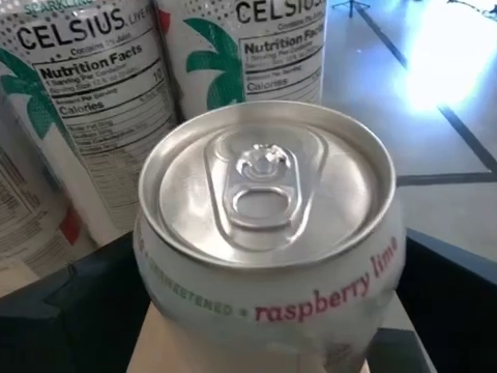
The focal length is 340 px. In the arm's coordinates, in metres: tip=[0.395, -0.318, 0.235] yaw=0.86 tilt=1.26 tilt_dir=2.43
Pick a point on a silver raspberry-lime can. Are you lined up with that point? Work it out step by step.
Silver raspberry-lime can: at (265, 197)
Where the gripper would land if lowered straight down: (280, 243)
Offset right in the image ≈ -0.006 m
Offset up in the image ≈ -0.018 m (measured parallel to the ground, though from here the point appears above the landing spot)
Image right, in the arm's axes = (cos(yaw), sin(yaw)) = (cos(0.86), sin(0.86)) = (0.652, 0.758)
Image up, in the arm's axes = (-sin(yaw), cos(yaw)) = (-0.758, 0.652)
Move = offset right × image right + offset up × image up = -0.006 × (0.652, 0.758) + (-0.018) × (-0.758, 0.652) = (0.010, -0.016) m
Target = tip + move = (0.395, -0.318) + (0.010, -0.016) = (0.405, -0.334) m
Length of the move = √(0.010² + (-0.016)²) = 0.019 m
Lined up (within 0.02 m)? 0.019 < 0.02, so yes
